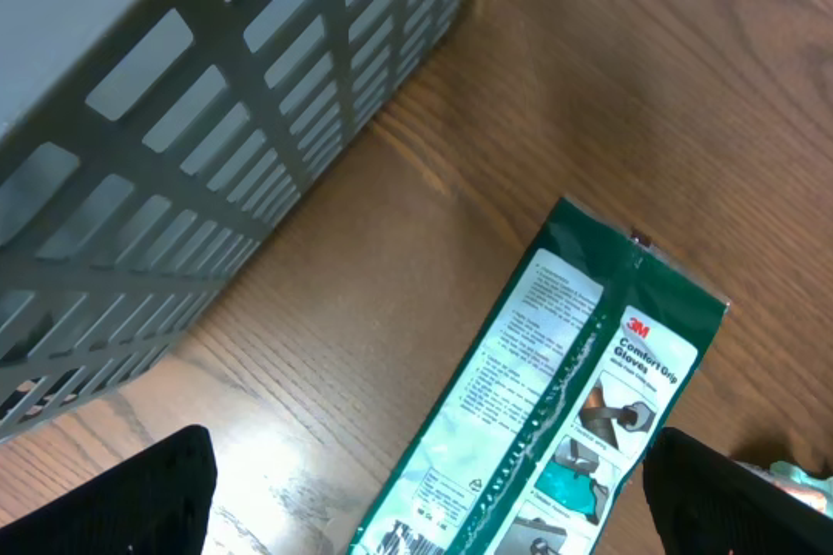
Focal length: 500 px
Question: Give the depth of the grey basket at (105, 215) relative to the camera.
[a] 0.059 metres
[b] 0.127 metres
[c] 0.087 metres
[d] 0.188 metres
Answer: [b]

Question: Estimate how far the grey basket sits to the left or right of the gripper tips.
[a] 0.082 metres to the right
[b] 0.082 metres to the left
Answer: [b]

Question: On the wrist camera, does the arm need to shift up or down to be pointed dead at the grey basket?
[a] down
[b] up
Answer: [b]

